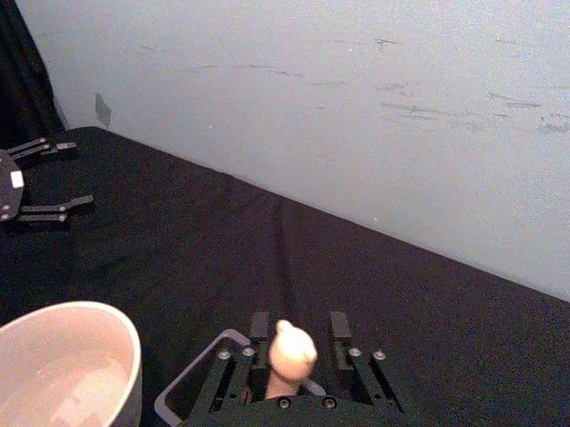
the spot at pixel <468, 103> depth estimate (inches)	13
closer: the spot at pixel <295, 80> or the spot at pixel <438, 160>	spot at pixel <438, 160>
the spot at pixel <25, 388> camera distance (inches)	11
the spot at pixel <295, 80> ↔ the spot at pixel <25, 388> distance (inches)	15
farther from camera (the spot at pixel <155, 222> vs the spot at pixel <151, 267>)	spot at pixel <155, 222>
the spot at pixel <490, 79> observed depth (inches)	12
